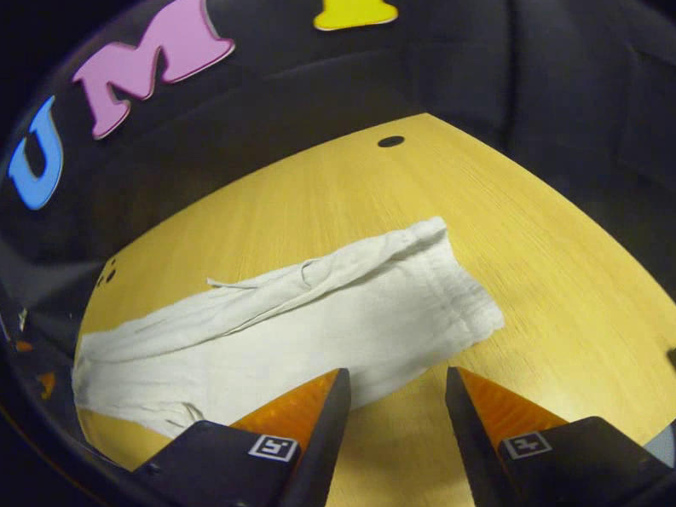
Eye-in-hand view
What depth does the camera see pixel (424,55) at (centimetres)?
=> Approximately 43.4 centimetres.
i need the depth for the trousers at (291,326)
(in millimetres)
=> Approximately 254 millimetres.
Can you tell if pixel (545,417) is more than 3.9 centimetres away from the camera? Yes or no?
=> Yes.
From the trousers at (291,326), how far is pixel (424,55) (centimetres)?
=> Approximately 64.2 centimetres.
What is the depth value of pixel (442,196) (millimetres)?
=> Approximately 341 millimetres.
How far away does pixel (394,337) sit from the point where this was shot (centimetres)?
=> Approximately 21.4 centimetres.
